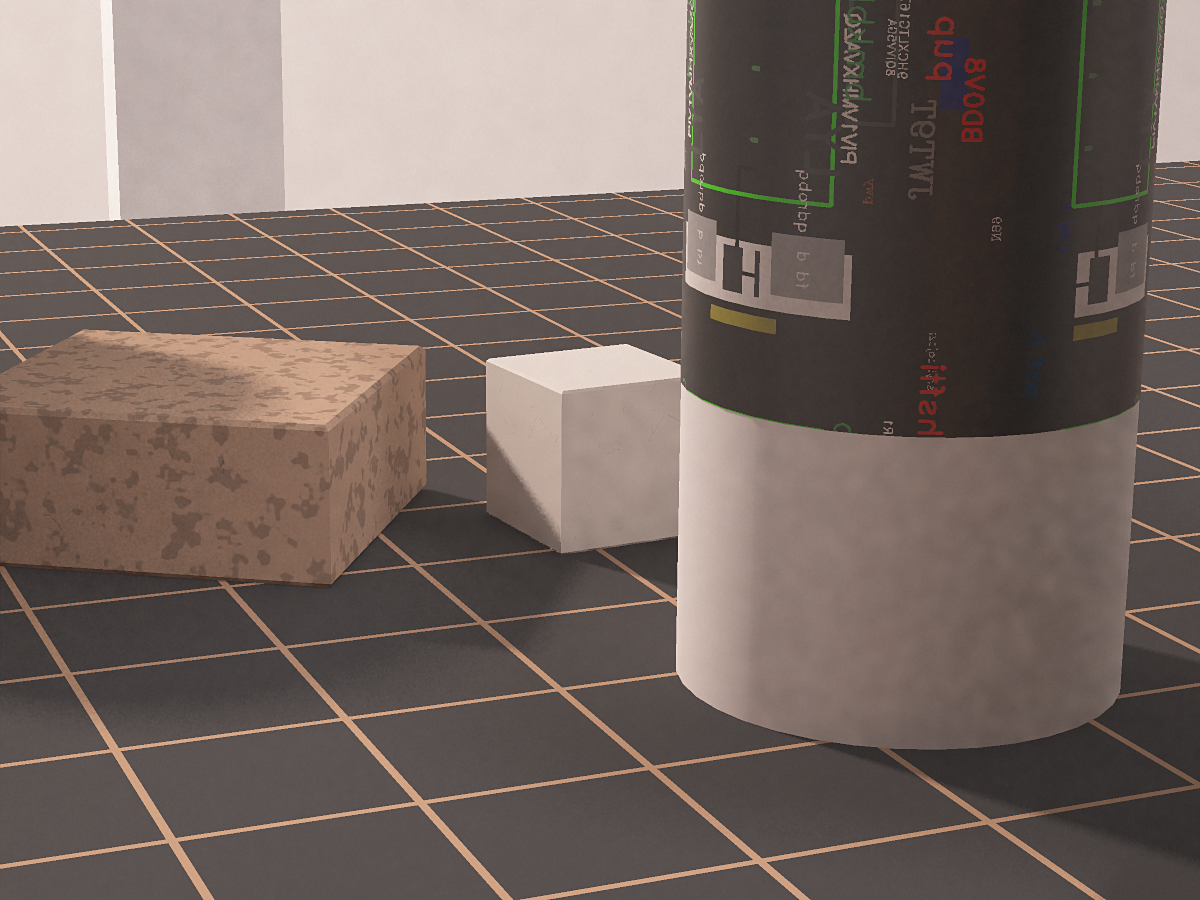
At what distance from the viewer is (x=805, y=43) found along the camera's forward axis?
0.290 metres

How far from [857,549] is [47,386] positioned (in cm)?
14.5

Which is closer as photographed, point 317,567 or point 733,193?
point 733,193

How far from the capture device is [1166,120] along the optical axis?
3.304 metres

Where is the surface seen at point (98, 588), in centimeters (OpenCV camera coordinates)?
(-7.4, 2.1, 36.7)

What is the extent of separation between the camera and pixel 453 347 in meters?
0.532

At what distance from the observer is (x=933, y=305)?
293 millimetres

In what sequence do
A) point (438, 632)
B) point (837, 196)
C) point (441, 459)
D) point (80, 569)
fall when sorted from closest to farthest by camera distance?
point (837, 196) → point (438, 632) → point (80, 569) → point (441, 459)

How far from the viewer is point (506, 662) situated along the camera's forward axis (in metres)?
0.337

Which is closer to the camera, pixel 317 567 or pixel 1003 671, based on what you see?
pixel 1003 671

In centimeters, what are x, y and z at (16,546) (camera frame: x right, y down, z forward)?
(-8.8, 1.5, 37.5)

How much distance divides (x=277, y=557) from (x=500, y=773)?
0.081m

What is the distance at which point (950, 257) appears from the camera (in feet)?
0.957

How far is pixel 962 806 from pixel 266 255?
38.1 cm

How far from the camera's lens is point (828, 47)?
0.289 meters

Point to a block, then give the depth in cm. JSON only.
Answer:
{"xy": [584, 446], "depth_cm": 38.2}

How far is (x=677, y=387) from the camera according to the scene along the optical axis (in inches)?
15.28

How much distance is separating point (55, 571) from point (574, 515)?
8.0cm
